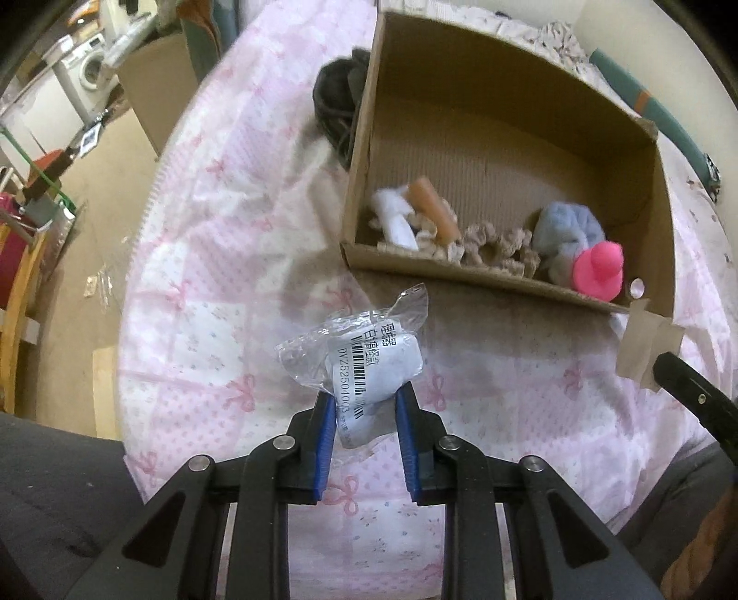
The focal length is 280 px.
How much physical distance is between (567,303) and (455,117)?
21.5cm

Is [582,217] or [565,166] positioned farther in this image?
[565,166]

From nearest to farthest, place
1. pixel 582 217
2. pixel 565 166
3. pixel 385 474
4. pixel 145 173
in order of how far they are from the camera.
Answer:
pixel 385 474 → pixel 582 217 → pixel 565 166 → pixel 145 173

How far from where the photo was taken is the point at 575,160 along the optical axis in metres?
0.23

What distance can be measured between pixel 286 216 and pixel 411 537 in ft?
0.86

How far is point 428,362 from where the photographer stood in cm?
19.8

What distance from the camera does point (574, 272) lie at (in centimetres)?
18.9

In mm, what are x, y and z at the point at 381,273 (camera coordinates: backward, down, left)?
(-215, -31, -12)

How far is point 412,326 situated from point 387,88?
238 millimetres

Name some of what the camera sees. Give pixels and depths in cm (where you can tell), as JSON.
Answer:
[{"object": "cardboard box", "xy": [508, 139], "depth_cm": 23.3}, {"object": "dark garment", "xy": [337, 102], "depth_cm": 24.4}, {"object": "clear plastic packet", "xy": [365, 365]}, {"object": "floor", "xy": [92, 222]}, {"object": "washing machine", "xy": [90, 69]}]

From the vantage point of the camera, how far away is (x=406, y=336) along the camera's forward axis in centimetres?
11.4

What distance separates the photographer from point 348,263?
20.6 cm

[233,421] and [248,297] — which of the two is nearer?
[233,421]

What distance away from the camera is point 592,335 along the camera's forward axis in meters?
0.21

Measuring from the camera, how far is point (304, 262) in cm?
20.4

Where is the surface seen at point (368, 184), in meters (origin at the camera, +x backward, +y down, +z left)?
(-0.229, -0.113, -0.002)

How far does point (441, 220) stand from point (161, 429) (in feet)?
0.85

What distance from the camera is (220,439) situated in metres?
0.15
